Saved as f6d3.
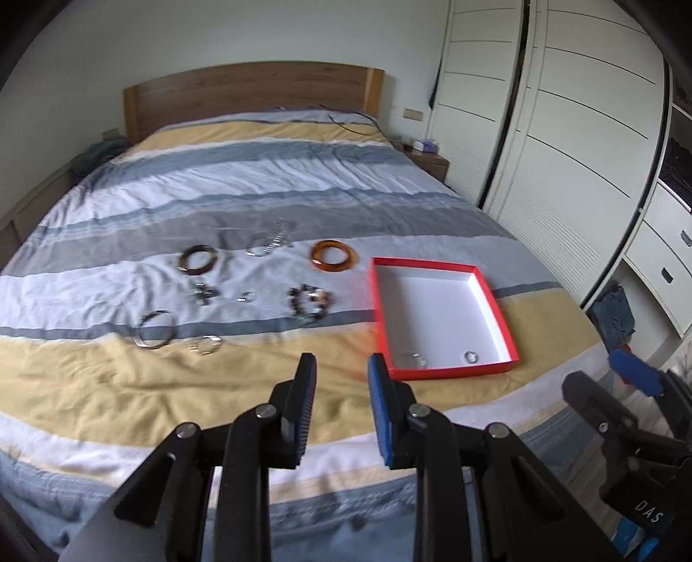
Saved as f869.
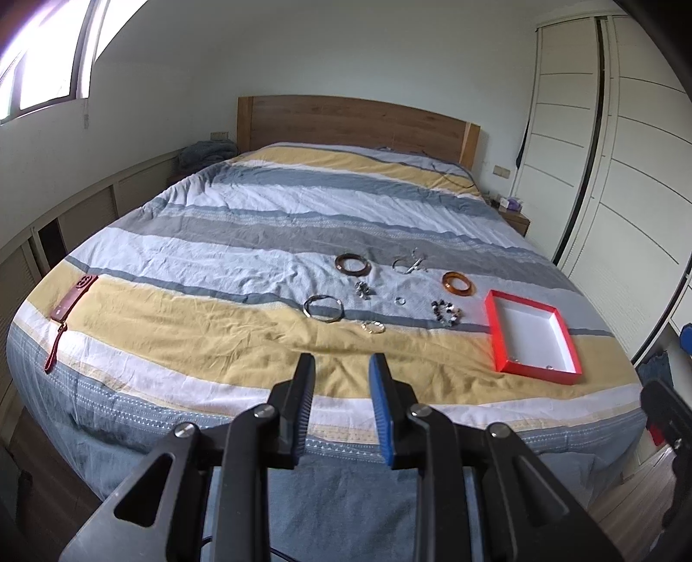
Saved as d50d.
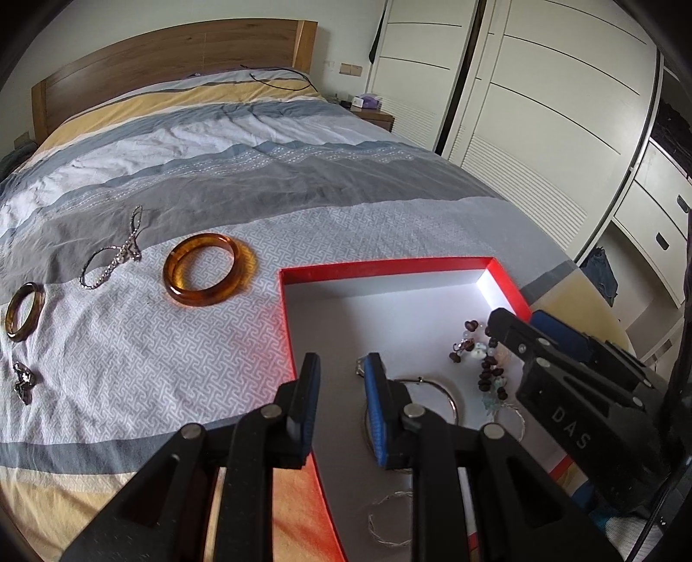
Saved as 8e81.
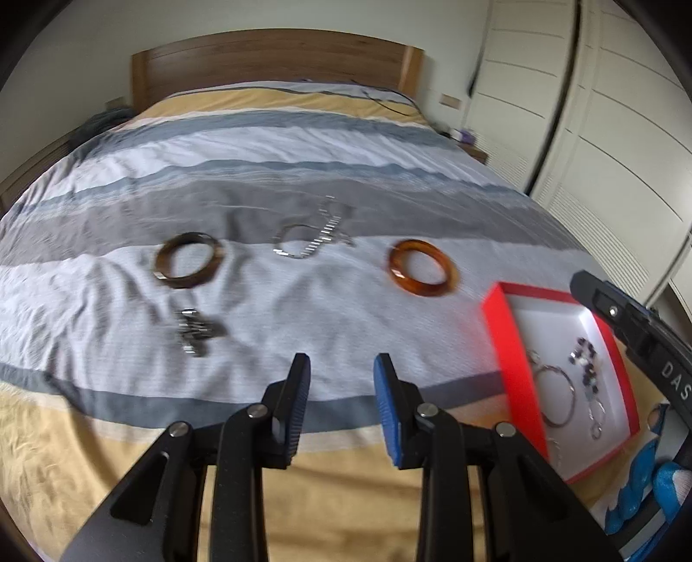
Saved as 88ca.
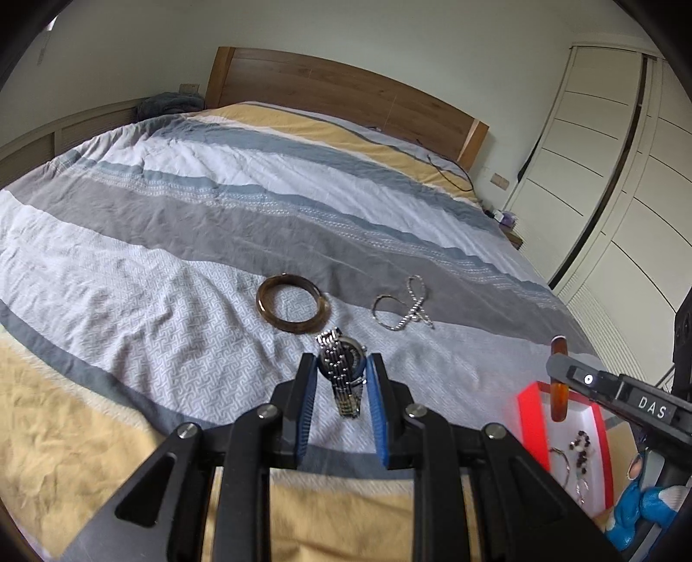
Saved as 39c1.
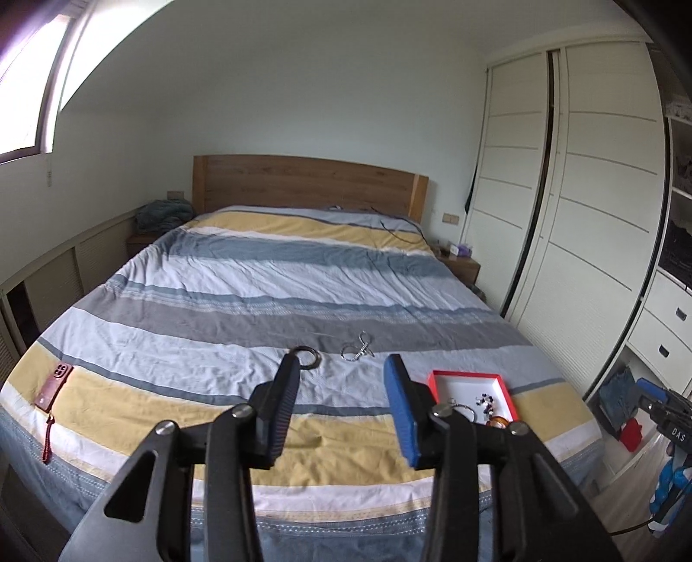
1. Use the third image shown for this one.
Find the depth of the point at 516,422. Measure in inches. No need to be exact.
6 inches.
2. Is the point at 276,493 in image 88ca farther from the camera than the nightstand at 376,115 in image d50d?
No.
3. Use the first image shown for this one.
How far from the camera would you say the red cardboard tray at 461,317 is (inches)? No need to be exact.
16 inches.
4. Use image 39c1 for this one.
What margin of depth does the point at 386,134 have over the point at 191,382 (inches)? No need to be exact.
51 inches.
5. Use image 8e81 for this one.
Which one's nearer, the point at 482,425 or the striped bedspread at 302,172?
The point at 482,425.
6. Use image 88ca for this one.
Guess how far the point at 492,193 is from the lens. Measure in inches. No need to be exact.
67 inches.
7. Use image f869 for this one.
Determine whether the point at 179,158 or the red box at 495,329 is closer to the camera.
The red box at 495,329.
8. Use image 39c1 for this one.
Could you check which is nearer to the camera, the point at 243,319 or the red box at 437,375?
The red box at 437,375.
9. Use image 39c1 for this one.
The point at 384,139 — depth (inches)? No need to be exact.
71 inches.
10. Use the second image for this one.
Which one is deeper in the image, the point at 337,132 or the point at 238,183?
The point at 337,132.
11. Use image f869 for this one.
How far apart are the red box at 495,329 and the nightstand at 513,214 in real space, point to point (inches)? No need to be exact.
67 inches.
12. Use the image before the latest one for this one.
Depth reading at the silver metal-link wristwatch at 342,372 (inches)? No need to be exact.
5 inches.
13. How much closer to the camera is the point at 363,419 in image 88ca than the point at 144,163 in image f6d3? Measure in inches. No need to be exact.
27 inches.
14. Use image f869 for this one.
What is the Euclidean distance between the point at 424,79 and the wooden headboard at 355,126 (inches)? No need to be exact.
26 inches.
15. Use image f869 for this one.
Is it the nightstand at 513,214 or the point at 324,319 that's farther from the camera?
The nightstand at 513,214.
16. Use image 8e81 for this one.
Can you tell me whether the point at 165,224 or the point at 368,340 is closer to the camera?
The point at 368,340.
